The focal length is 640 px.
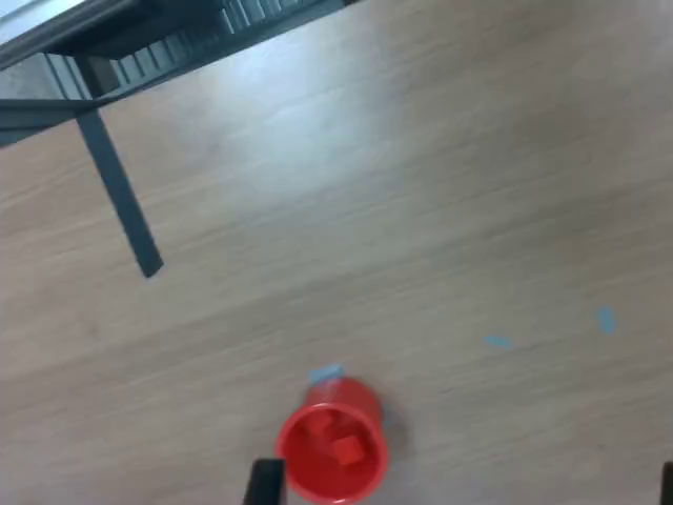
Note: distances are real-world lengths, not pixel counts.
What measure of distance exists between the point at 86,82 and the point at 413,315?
32.99 inches

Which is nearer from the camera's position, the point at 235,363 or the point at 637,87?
the point at 637,87

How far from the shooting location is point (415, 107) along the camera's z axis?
1.775 feet

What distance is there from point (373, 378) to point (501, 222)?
0.185 meters

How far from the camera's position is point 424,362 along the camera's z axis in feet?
1.941

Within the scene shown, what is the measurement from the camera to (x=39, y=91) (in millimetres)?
1163

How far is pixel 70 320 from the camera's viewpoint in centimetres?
62.5

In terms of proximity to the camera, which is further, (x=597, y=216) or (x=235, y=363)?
(x=235, y=363)

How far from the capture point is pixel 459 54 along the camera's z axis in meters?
0.527

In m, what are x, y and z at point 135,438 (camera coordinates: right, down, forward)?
(-0.200, 0.183, 0.646)

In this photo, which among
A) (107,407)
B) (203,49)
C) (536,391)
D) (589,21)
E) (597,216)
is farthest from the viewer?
(203,49)

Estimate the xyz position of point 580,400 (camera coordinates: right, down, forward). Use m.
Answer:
(0.220, 0.131, 0.582)

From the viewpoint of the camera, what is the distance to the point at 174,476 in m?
0.650

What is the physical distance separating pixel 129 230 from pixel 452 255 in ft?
0.971

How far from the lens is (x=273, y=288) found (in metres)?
0.593

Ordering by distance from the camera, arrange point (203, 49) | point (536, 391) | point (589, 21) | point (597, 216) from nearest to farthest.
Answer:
1. point (589, 21)
2. point (597, 216)
3. point (536, 391)
4. point (203, 49)

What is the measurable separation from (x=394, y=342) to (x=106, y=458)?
0.318m

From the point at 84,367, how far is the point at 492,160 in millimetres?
433

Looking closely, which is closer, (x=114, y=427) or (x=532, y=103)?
(x=532, y=103)

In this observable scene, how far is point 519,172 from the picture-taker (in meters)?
0.543

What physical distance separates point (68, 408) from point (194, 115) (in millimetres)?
321

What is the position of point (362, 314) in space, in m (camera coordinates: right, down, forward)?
(0.025, 0.055, 0.588)

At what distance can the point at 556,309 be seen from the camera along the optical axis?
0.566m
